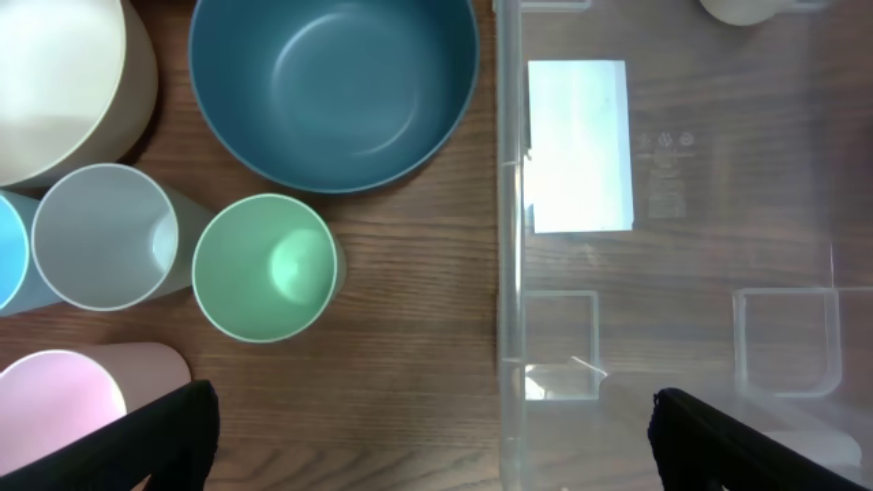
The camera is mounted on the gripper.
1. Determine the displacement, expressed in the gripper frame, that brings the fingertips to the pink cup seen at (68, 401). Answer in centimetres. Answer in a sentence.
In the end effector's own frame, reaching the pink cup seen at (68, 401) takes a move of 22.7 cm left, 13.1 cm down and 12.8 cm forward.
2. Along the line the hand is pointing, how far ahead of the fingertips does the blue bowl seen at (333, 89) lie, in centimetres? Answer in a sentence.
For the fingertips to be even with the blue bowl seen at (333, 89), the arm must advance 26.4 cm.
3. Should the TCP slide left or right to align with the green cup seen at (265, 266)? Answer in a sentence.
From the hand's current position, the green cup seen at (265, 266) is to the left.
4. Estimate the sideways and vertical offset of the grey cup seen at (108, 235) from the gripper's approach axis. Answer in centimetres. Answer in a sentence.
The in-plane displacement from the gripper axis to the grey cup seen at (108, 235) amounts to 20.7 cm left and 4.2 cm down.
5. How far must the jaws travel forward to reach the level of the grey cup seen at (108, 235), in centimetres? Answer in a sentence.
The remaining forward travel before the fingers are even with the grey cup seen at (108, 235) is 17.8 cm.
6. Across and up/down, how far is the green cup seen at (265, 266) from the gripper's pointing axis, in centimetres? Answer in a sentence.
The sideways and vertical offset from the gripper's axis to the green cup seen at (265, 266) is 11.8 cm left and 7.2 cm down.
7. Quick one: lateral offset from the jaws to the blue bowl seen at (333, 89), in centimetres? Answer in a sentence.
The side-to-side move that centers the gripper on the blue bowl seen at (333, 89) is 7.6 cm left.
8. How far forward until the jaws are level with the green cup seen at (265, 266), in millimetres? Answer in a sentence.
To be level with the green cup seen at (265, 266), the gripper must still advance 194 mm.
